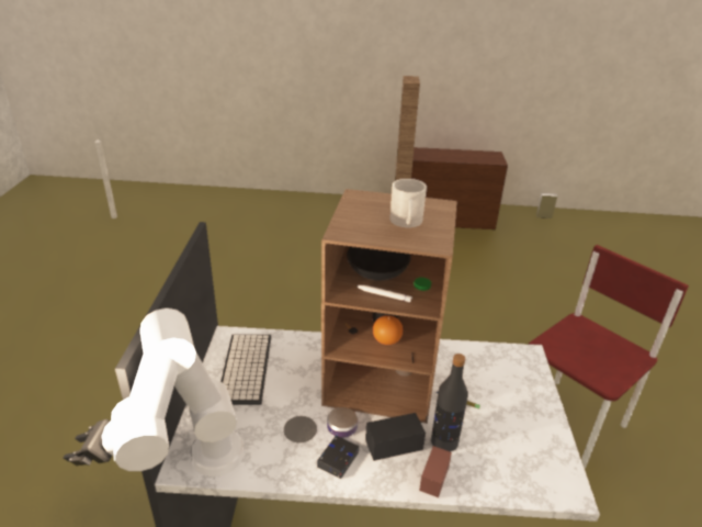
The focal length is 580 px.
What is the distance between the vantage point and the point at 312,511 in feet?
7.880

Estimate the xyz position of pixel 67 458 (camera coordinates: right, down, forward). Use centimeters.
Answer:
(-62.6, 43.0, 127.1)

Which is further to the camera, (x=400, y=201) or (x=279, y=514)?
(x=279, y=514)

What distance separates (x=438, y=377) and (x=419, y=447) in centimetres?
29.6

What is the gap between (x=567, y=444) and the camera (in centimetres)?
156.4

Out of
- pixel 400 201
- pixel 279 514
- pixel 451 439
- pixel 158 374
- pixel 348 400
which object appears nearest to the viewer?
pixel 158 374

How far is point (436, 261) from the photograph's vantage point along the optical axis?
1.627 m

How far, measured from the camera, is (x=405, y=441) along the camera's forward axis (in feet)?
4.885

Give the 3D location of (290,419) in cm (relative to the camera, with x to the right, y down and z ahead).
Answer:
(-16.9, 43.4, 159.9)

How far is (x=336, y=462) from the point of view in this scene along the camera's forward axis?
145.3 cm

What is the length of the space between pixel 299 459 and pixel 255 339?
48.3cm

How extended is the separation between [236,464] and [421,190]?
32.82 inches

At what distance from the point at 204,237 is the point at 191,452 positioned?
2.033ft

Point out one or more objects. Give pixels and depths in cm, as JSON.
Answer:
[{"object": "can", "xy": [342, 422], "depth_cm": 155.8}, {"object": "keyboard", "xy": [246, 368], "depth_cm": 174.7}, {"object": "coaster", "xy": [299, 429], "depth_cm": 157.1}, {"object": "block", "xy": [434, 471], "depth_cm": 140.7}]

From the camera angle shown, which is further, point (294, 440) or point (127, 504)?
point (127, 504)

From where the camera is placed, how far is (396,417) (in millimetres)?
1532

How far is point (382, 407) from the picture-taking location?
1.643m

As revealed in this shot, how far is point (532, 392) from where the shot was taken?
1.723 m
